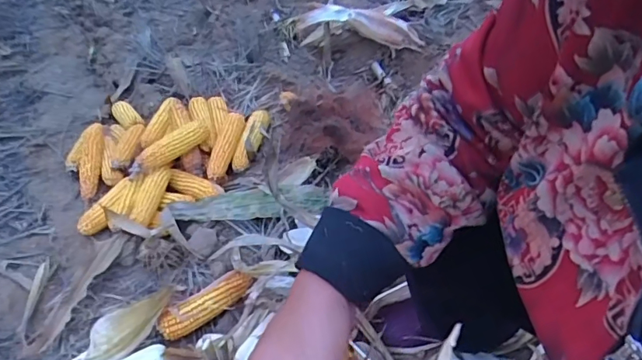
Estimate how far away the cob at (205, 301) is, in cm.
87.1
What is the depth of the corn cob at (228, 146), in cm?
114.8
